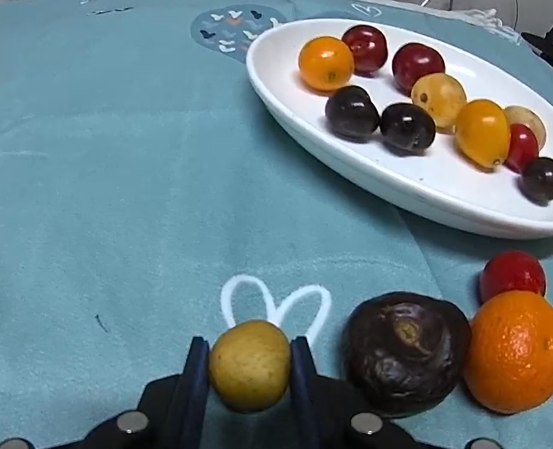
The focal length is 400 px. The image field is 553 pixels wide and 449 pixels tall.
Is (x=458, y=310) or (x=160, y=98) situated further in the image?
(x=160, y=98)

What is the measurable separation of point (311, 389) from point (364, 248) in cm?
9.0

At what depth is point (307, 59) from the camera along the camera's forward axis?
0.242 metres

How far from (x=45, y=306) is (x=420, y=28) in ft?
1.654

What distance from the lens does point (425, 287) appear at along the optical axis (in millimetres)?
159

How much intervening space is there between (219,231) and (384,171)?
7.2 cm

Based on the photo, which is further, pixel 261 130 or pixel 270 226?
pixel 261 130

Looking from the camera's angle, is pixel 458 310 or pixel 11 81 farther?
pixel 11 81

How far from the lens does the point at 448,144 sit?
23.9 centimetres

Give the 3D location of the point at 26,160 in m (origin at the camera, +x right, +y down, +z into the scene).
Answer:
(-0.133, -0.036, 0.181)

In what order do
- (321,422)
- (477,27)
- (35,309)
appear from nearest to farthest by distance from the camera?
(321,422) < (35,309) < (477,27)

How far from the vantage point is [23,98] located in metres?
0.224

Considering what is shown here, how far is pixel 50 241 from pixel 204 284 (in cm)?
7.0

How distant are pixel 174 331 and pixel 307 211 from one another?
0.269 ft

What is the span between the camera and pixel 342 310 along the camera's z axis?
147mm

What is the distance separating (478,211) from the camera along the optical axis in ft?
0.489

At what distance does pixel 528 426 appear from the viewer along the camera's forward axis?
0.117 m

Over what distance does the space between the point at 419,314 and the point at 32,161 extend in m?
0.196

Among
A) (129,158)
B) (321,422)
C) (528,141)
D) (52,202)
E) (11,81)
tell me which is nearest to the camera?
(321,422)

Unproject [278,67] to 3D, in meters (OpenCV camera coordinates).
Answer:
(0.002, -0.104, 0.250)

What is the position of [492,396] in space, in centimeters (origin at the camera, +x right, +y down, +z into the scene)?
(7.4, 5.6, 11.1)

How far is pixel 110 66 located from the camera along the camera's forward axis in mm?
262

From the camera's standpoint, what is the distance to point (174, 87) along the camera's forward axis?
247 mm
